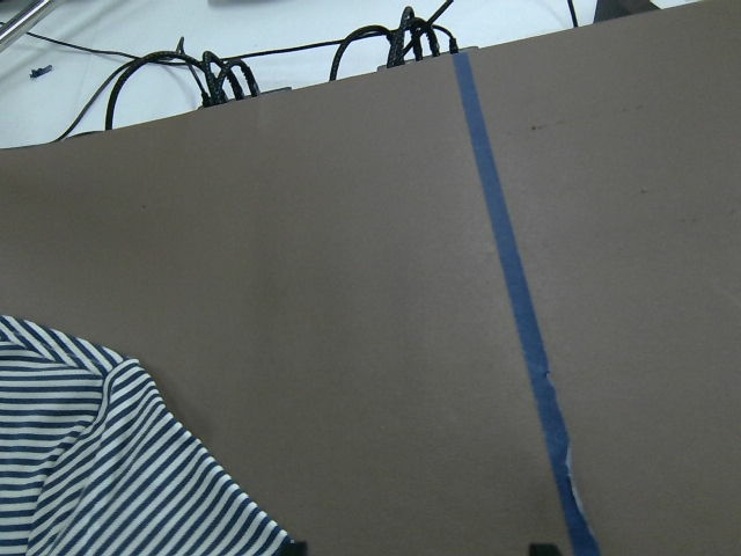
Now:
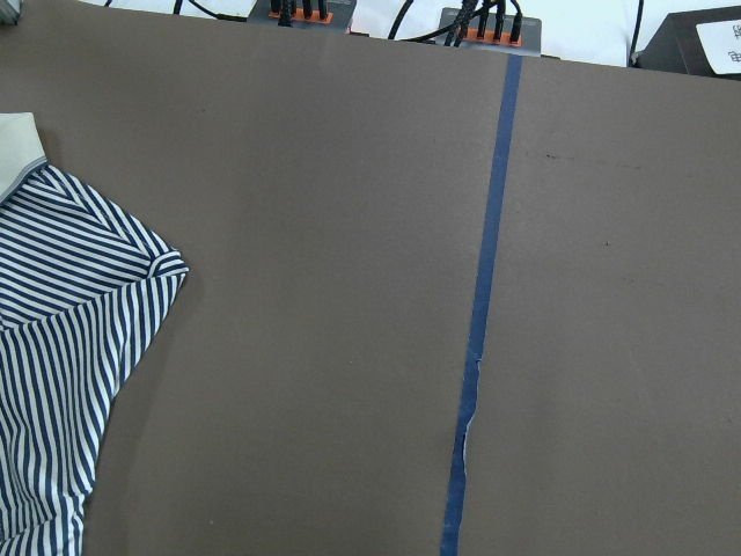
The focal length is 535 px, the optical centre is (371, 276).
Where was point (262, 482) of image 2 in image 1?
out of view
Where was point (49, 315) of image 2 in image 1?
out of view
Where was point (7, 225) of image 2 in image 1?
out of view
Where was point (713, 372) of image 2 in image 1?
out of view
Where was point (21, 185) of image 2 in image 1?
out of view
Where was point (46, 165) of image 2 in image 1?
out of view
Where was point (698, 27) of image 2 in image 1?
out of view
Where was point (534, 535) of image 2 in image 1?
out of view
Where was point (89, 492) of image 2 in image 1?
out of view
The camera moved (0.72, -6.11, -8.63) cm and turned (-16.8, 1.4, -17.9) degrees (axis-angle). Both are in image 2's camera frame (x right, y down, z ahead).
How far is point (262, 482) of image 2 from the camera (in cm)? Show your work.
Same point in image 1: out of view, so can't triangulate
Estimated depth ≈ 31.8 cm
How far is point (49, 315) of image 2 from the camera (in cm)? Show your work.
Same point in image 1: out of view, so can't triangulate
Estimated depth ≈ 35.1 cm
